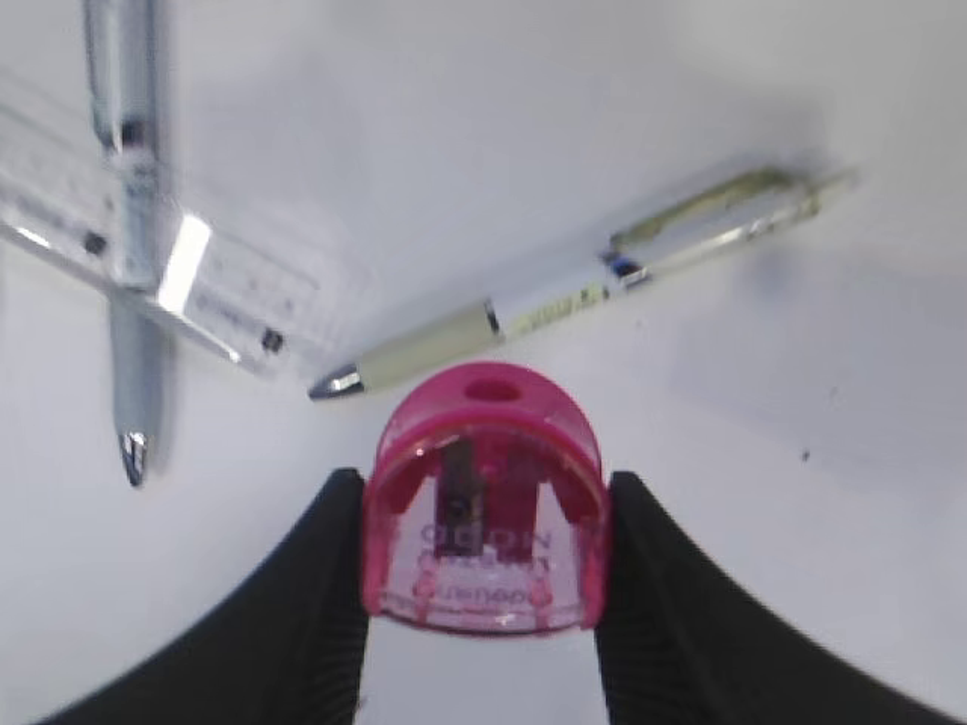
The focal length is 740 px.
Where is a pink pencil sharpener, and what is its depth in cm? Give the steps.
Location: (488, 514)
Edge pixels: (365, 496), (608, 500)
Size in pixels = √((608 − 365)² + (500 − 496)²) = 243 px
Real size ≈ 3.4 cm
Depth = focal length × real size ÷ size in pixels = 740 × 3.4 ÷ 243 = 10.4 cm
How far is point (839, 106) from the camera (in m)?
0.181
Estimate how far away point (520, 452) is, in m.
0.101
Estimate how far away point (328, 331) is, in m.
0.204
